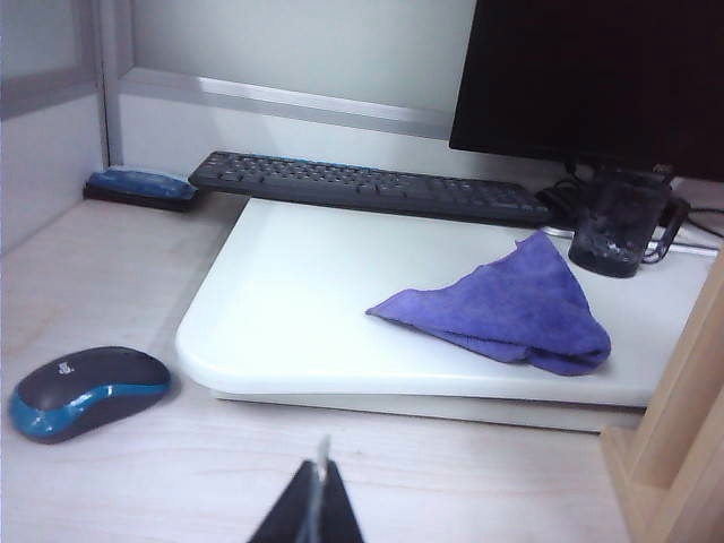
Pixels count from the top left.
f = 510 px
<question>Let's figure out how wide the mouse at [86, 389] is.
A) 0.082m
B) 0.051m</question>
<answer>B</answer>
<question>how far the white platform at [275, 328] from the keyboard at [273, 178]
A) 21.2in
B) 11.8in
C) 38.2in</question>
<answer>B</answer>
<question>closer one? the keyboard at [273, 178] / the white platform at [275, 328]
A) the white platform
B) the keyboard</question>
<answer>A</answer>
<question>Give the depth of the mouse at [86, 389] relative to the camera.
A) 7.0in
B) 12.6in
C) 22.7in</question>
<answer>B</answer>
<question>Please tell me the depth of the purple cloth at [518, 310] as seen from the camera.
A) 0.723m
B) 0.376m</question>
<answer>B</answer>
